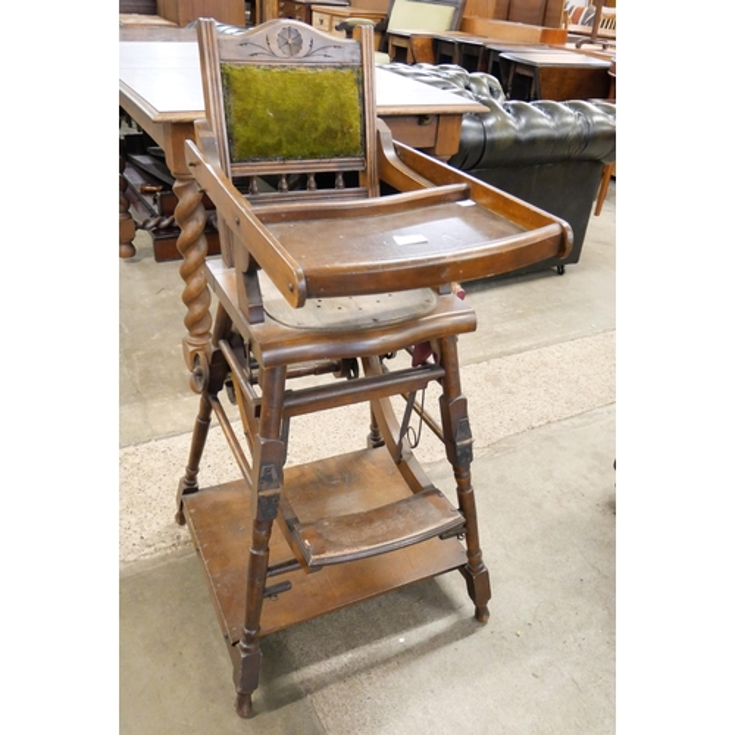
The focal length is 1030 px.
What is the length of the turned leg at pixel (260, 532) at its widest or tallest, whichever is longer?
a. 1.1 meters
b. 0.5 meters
b
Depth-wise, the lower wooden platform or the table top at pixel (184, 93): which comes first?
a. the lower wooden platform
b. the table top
a
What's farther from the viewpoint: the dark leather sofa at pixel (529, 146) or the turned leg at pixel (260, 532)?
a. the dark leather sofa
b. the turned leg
a
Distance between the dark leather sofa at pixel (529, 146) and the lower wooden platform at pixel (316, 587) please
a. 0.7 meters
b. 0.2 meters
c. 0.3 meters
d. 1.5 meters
d
